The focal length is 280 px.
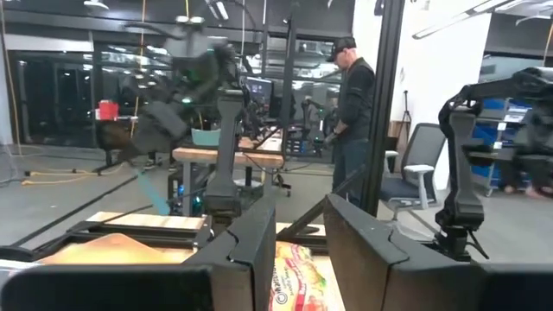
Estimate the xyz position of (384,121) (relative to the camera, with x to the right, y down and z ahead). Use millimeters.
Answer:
(247, -85, 646)

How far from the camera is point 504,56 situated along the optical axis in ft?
14.126

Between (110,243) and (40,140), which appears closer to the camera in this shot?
(110,243)

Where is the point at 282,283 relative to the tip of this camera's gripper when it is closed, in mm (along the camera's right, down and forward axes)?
(-2, 209, 397)

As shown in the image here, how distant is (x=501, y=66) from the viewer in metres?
4.324

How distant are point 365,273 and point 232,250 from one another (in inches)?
1.33

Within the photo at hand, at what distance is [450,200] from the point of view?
720 mm

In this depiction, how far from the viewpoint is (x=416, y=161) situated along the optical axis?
247.4cm

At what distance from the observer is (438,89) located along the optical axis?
12.575 feet

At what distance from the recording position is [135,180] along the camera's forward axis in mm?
3656

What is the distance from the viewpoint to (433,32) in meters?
3.733

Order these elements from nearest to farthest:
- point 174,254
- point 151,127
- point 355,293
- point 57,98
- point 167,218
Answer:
point 355,293
point 151,127
point 174,254
point 167,218
point 57,98

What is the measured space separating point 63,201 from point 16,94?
2565 millimetres

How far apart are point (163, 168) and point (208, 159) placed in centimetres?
238.1

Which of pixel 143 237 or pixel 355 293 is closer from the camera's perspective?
pixel 355 293

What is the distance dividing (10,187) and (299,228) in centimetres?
401.1

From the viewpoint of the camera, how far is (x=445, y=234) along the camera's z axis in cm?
74.2

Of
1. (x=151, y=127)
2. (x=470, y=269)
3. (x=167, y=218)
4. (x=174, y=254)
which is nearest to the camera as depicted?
(x=470, y=269)

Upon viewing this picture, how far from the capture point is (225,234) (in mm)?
70

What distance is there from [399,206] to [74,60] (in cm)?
485.6

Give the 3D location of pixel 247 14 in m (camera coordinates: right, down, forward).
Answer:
(-0.462, -2.162, 4.183)

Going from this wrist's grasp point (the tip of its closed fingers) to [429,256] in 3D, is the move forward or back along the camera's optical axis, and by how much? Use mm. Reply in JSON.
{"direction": "back", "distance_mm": 48}

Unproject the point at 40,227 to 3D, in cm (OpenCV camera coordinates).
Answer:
(-203.8, 59.6, 236.5)

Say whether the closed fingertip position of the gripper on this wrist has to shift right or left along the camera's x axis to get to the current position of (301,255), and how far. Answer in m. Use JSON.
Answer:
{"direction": "right", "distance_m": 0.040}

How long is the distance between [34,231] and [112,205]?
64.9 cm

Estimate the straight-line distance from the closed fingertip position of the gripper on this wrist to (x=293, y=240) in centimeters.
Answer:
65.3

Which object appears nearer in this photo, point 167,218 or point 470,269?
point 470,269
